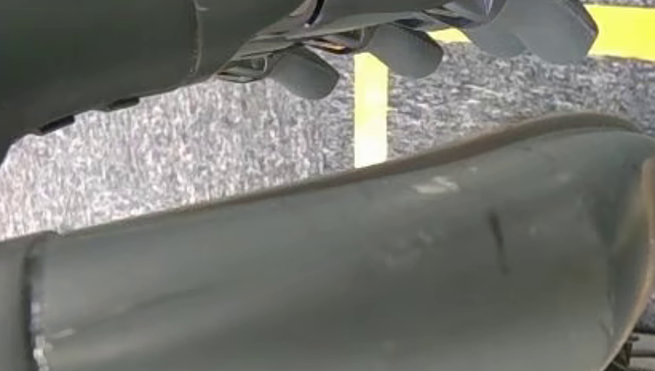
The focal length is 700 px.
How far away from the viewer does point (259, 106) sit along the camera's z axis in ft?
2.761

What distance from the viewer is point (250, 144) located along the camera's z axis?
0.868 meters

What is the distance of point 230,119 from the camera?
2.872 feet

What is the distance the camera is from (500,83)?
64.7 cm

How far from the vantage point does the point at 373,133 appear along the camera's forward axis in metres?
0.753

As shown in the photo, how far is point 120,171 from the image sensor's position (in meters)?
1.037

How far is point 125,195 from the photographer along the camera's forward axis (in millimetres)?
1047
